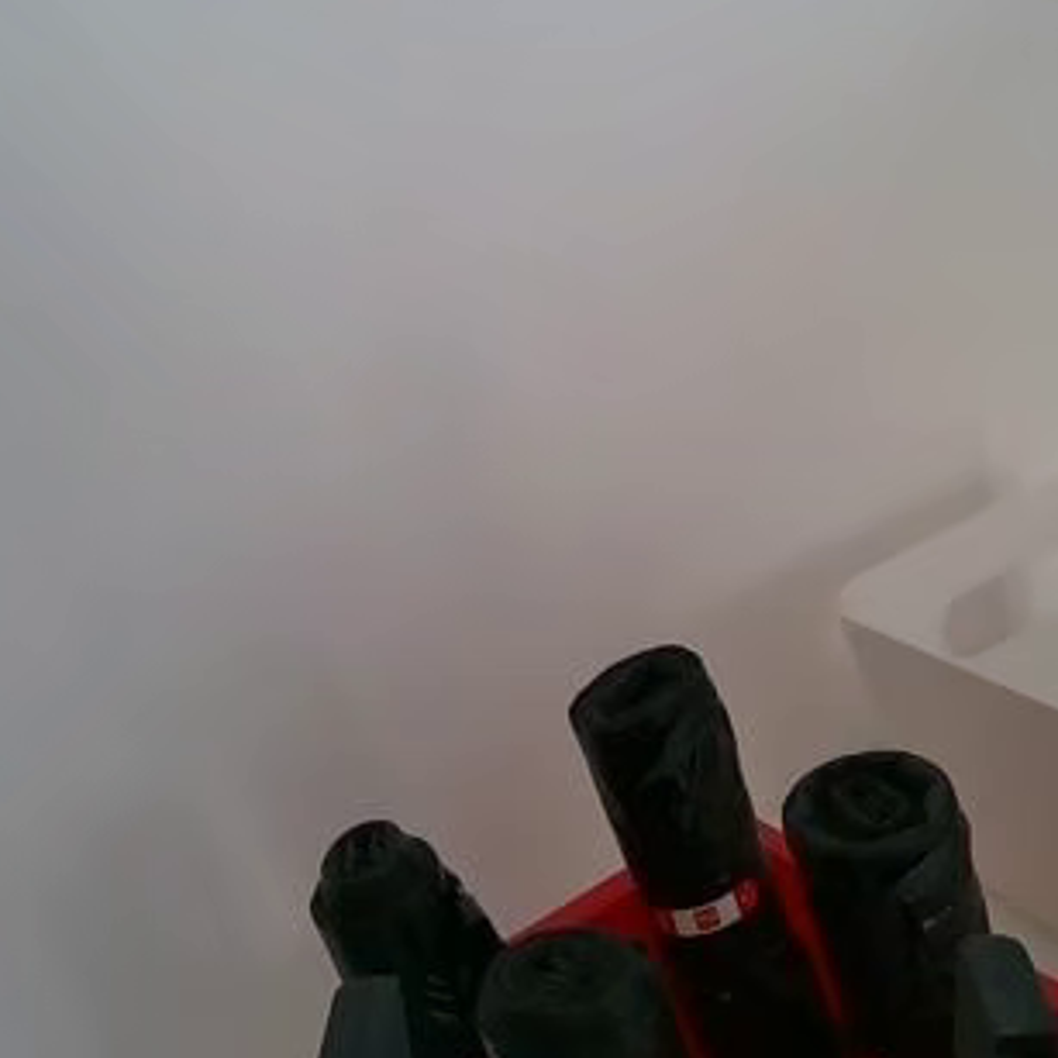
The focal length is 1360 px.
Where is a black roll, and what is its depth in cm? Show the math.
Location: (656, 732)
Opposite edges: (648, 905), (764, 861)
Size in pixels = sqrt((764 - 648)^2 + (905 - 861)^2) = 124 px
Real size ≈ 3.8 cm
Distance = focal length * real size / size in pixels = 1360 * 3.8 / 124 = 41.7 cm
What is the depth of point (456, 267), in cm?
51.4
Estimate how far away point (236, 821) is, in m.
0.513
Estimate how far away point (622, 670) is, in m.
0.419
